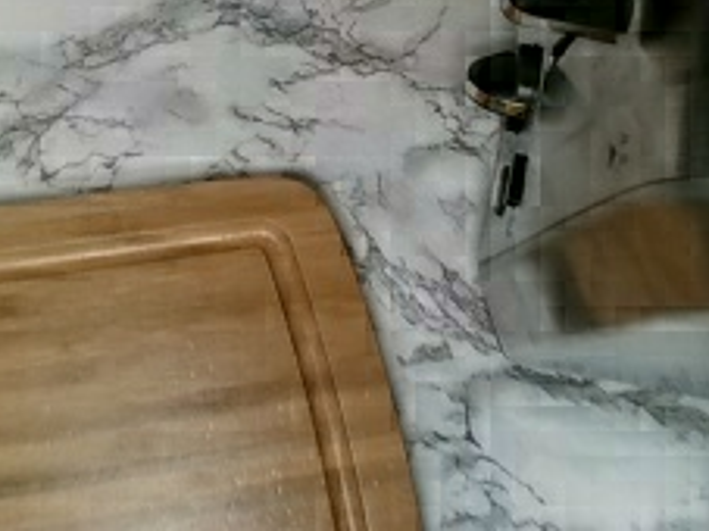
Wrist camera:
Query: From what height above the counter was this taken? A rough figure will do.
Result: 33 centimeters.
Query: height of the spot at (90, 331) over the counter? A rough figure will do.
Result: 2 centimeters.
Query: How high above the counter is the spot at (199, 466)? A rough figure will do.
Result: 2 centimeters.
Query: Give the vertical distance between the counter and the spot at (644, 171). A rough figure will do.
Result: 15 centimeters.
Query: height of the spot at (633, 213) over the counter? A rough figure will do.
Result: 14 centimeters.
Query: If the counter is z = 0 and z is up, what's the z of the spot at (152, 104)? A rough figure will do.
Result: 0 centimeters.
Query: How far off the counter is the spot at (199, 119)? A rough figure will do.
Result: 0 centimeters.
